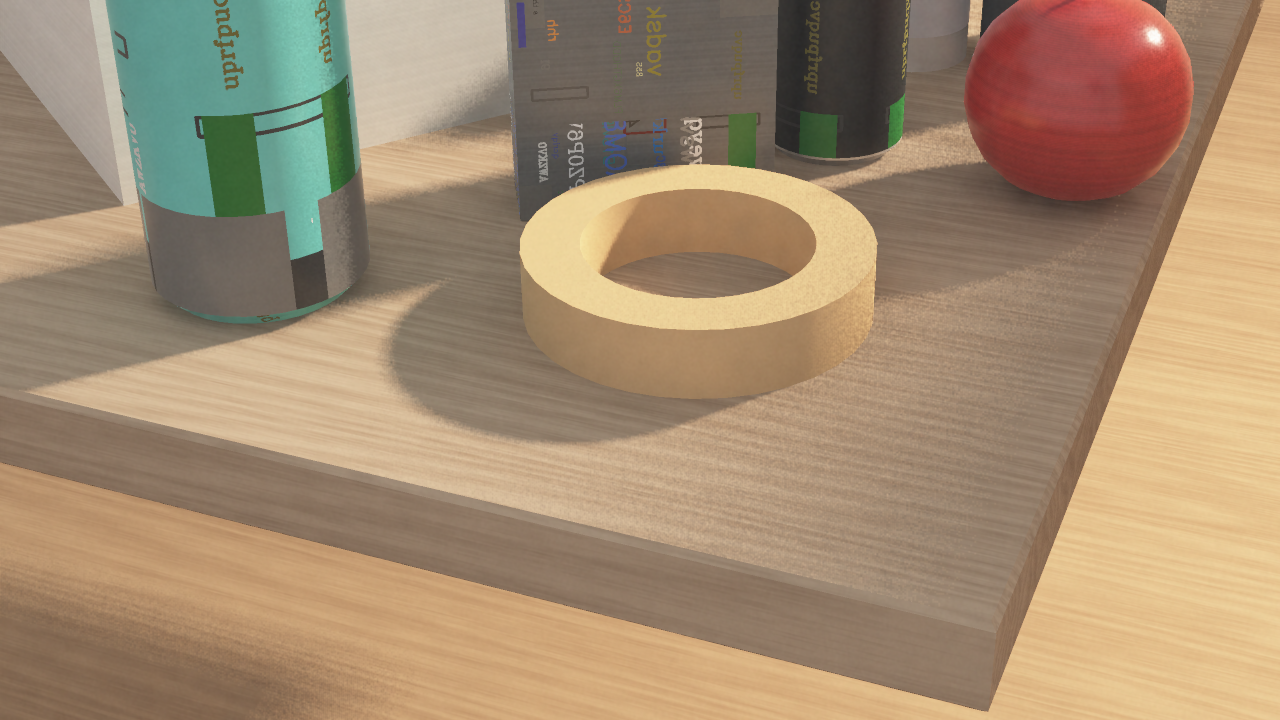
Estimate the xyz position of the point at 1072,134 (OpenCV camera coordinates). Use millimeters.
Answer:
(146, -76, 649)

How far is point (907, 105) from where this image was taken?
0.766m

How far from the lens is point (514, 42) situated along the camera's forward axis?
25.48 inches

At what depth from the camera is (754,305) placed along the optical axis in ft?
1.901

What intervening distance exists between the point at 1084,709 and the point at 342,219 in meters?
0.988

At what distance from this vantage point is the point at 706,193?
0.649 m

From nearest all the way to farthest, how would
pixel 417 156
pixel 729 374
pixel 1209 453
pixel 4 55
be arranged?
pixel 729 374 → pixel 417 156 → pixel 4 55 → pixel 1209 453

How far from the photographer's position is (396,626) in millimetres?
1548

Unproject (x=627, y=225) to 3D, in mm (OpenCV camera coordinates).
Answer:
(-4, -45, 647)

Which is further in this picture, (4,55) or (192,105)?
(4,55)

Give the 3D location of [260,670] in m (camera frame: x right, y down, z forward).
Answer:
(-0.297, 0.243, 1.504)

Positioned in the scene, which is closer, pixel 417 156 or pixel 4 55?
pixel 417 156

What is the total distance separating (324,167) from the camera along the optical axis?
1.979 ft

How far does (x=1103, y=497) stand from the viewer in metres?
1.688

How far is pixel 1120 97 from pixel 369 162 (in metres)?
0.277

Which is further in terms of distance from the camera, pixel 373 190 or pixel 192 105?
pixel 373 190

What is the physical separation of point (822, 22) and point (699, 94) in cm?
5.7

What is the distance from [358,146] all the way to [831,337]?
0.547 ft

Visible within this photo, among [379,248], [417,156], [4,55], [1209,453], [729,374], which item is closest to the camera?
[729,374]

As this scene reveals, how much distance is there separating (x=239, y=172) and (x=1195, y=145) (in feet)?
1.218

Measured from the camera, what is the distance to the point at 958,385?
58.4 centimetres

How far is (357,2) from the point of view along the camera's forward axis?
710 millimetres

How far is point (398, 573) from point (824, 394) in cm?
107.3
